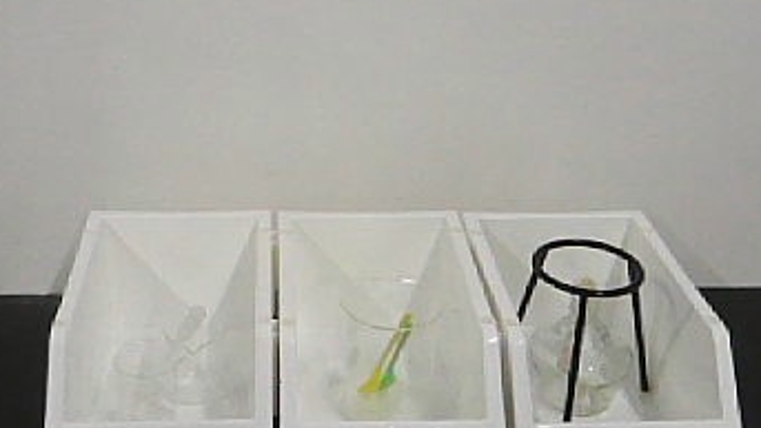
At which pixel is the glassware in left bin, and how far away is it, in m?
(149, 378), 0.878 m
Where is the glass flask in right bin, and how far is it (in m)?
(600, 349), 0.848 m
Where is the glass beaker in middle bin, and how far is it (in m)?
(380, 327), 0.938 m
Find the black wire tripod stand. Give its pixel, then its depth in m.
(540, 278), 0.925 m
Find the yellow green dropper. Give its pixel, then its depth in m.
(382, 380), 0.856 m
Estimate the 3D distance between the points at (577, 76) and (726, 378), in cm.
29.7
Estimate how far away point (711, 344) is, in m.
0.776
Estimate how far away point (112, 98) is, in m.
0.943
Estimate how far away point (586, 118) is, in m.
0.960
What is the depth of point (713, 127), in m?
0.969
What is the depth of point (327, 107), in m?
0.951
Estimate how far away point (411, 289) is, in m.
0.939
